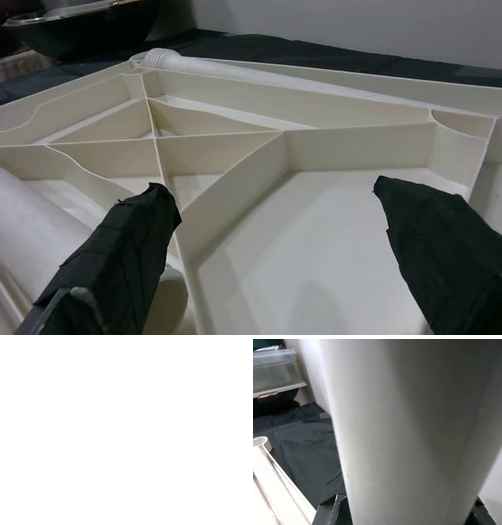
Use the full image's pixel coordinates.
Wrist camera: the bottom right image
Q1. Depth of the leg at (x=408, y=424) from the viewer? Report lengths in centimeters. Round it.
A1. 4

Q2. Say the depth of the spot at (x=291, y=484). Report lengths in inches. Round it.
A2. 12

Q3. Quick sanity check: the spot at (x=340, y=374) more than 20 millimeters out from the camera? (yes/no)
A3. yes

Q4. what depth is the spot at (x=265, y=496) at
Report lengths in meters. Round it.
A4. 0.28

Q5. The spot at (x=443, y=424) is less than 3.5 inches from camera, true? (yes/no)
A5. yes

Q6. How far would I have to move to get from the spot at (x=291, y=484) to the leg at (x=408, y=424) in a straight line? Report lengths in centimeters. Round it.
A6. 34

